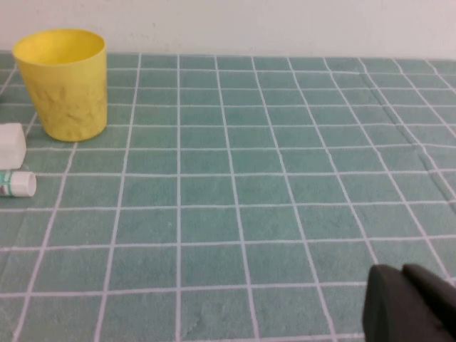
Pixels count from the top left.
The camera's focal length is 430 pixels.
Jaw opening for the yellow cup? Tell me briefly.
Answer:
About 7.0 cm, judging by the image.
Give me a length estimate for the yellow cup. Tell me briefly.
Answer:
Estimated 10.7 cm.
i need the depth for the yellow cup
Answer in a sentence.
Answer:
The yellow cup sits about 36.9 cm away.
